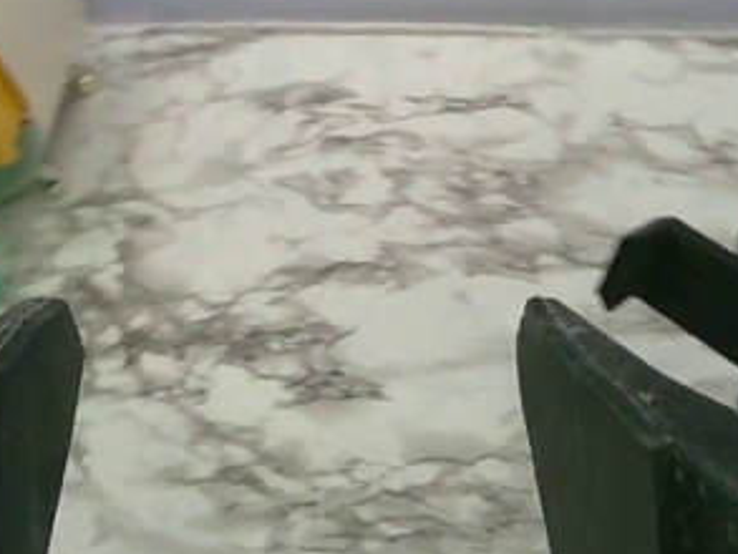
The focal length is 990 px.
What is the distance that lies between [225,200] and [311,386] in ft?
0.63

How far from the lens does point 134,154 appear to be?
826 mm

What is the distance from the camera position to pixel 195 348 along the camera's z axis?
0.69 m

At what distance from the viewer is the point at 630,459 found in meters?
0.09

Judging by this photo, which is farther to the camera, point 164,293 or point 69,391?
point 164,293

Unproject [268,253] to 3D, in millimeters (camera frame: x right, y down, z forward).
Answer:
(-74, -18, 718)

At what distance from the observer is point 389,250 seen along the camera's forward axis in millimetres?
687

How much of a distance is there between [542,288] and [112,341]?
307 mm

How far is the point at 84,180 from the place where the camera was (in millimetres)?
824

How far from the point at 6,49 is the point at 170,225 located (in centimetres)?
17.9

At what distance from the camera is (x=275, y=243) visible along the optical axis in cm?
72.2

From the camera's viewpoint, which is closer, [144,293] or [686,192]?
[686,192]

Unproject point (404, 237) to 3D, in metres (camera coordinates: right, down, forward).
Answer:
(0.024, -0.028, 0.691)

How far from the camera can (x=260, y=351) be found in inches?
26.29

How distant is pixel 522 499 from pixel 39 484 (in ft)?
1.51

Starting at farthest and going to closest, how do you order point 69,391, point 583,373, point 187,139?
1. point 187,139
2. point 69,391
3. point 583,373

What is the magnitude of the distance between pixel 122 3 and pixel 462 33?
13.92 inches

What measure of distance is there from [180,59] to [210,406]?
37.3 centimetres

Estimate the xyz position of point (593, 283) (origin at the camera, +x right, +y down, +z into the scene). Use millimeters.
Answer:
(140, 3, 630)

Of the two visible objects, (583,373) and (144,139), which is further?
(144,139)

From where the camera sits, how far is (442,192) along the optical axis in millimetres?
705

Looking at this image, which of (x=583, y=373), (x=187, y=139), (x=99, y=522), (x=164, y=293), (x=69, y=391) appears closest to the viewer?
(x=583, y=373)

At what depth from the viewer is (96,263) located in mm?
761
